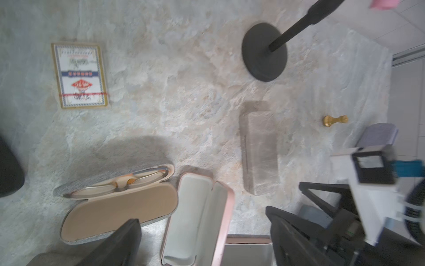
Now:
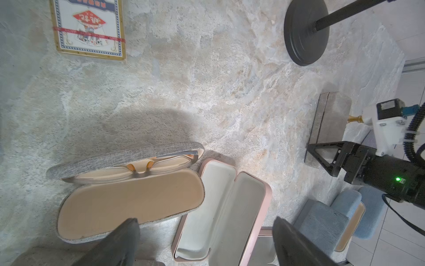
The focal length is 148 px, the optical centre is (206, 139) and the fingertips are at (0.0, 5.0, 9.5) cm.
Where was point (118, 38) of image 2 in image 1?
[101, 93]
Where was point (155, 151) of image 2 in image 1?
[128, 169]
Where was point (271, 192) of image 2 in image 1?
[234, 197]
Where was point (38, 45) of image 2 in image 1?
[51, 106]
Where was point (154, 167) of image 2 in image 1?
[135, 183]
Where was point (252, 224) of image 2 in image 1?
[219, 228]
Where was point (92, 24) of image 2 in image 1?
[83, 87]
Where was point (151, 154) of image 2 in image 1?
[125, 172]
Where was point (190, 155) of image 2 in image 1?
[163, 171]
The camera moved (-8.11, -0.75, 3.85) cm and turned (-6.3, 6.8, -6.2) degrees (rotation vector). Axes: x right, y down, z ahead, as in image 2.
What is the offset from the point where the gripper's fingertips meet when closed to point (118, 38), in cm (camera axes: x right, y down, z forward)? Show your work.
Match in image 1: (101, 93)
Lens distortion: small
Corrected for the turn = (101, 93) rotated by (6.3, -6.8, 6.2) degrees = (73, 55)
Shift in x = 73 − 118 = -45 px
Pixels from centre = 73 − 206 = -133 px
Depth = (focal length × move right − pixels from centre × move ahead) / shift = (148 × (-8.11) − (-133) × 3.85) / (-45) = (-1200.28 − (-512.05)) / (-45) = -688.23 / (-45) = 15.3 cm
Right of the camera ≈ -9.0 cm
Down from the camera ≈ -9.8 cm
Offset = (right, down, depth) − fingertips = (-9.0, -9.8, 15.3) − (0.0, 5.0, 9.5) = (-9.0, -14.8, 5.8) cm
Between the fingers? no
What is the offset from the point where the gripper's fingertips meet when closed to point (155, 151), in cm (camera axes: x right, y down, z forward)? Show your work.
Match in image 1: (128, 169)
Lens distortion: small
Corrected for the turn = (128, 169) rotated by (6.3, -6.8, 6.2) degrees = (103, 144)
Shift in x = 103 − 155 = -52 px
Pixels from centre = 103 − 206 = -103 px
Depth = (focal length × move right − pixels from centre × move ahead) / shift = (148 × (-8.11) − (-103) × 3.85) / (-52) = (-1200.28 − (-396.55)) / (-52) = -803.73 / (-52) = 15.5 cm
Right of the camera = (x − centre x) × depth / focal length = (155 − 206) × 15.5 / 148 = -5.3 cm
Down from the camera = (y − centre y) × depth / focal length = (151 − 139) × 15.5 / 148 = 1.3 cm
Offset = (right, down, depth) − fingertips = (-5.3, 1.3, 15.5) − (0.0, 5.0, 9.5) = (-5.3, -3.7, 6.0) cm
Between the fingers? no
